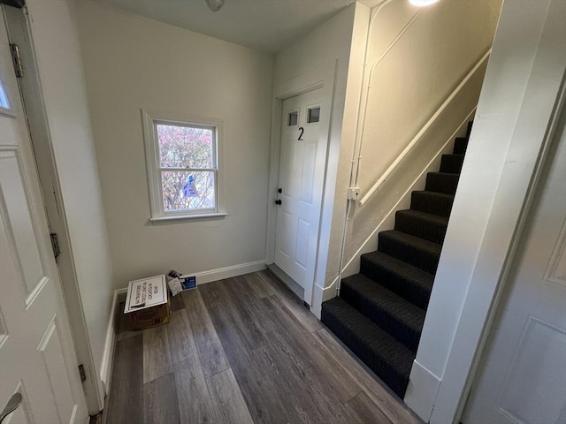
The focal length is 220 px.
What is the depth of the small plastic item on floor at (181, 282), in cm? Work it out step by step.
Edge pixels: (167, 282), (196, 282)
True size ≈ 31.1 cm
Size in pixels = 196 − 167 = 29 px
Depth = focal length × true size / size in pixels = 220 × 31.1 / 29 = 235.9 cm
